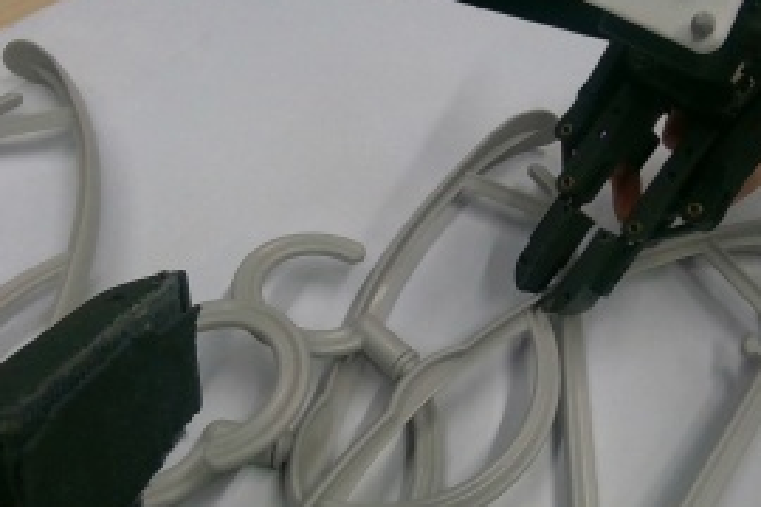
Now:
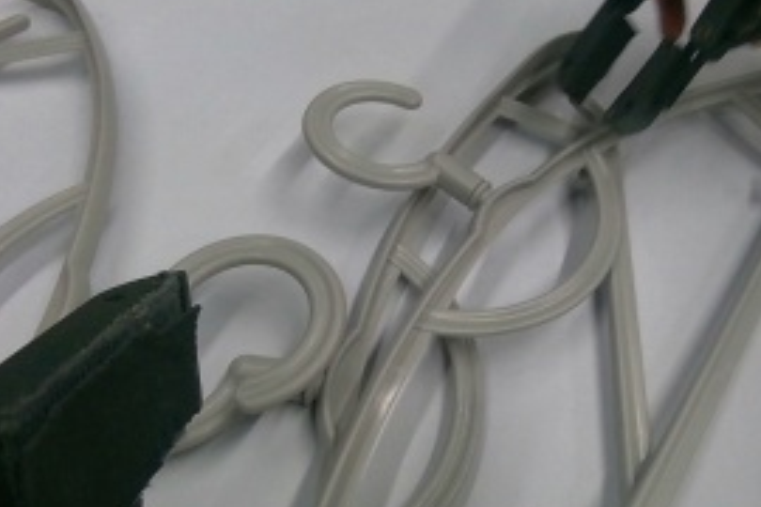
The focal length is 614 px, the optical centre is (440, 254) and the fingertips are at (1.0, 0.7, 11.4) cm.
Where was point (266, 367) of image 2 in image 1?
[237, 427]
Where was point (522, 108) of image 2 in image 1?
[485, 182]
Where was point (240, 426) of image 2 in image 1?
[210, 489]
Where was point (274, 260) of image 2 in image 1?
[246, 323]
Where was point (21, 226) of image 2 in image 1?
[9, 293]
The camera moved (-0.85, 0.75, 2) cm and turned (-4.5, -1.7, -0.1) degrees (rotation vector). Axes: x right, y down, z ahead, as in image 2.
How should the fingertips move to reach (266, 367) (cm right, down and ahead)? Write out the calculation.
Match in image 1: (237, 427)
Lens distortion: small
Without the rotation = (237, 427) rotated by (4.5, 1.7, 0.1) degrees = (260, 374)
Disparity in y = 374 − 367 = 7 px, too small to triangulate
Depth ≈ 20.1 cm
Right of the camera = (x − centre x) × depth / focal length = (266 − 440) × 20.1 / 614 = -5.7 cm
Down from the camera = (y − centre y) × depth / focal length = (367 − 254) × 20.1 / 614 = 3.7 cm
Offset = (right, down, depth) − fingertips = (-5.7, 3.7, 20.1) − (1.0, 0.7, 11.4) = (-6.7, 3.0, 8.7) cm
Between the fingers? no
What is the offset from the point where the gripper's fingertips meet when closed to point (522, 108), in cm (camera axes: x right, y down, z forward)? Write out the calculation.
Match in image 1: (485, 182)
Lens distortion: small
Without the rotation = (485, 182) rotated by (4.5, 1.7, 0.1) degrees = (504, 132)
Disparity in y = 132 − 108 = 24 px
Pixels from centre = 132 − 254 = -122 px
Depth = (focal length × move down − pixels from centre × move ahead) / disparity = (614 × 0.75 − (-122) × 2) / 24 = (460.5 − (-244)) / 24 = 704.5 / 24 = 29.4 cm
Right of the camera = (x − centre x) × depth / focal length = (522 − 440) × 29.4 / 614 = 3.9 cm
Down from the camera = (y − centre y) × depth / focal length = (108 − 254) × 29.4 / 614 = -7.0 cm
Offset = (right, down, depth) − fingertips = (3.9, -7.0, 29.4) − (1.0, 0.7, 11.4) = (2.9, -7.7, 18.0) cm
Between the fingers? no
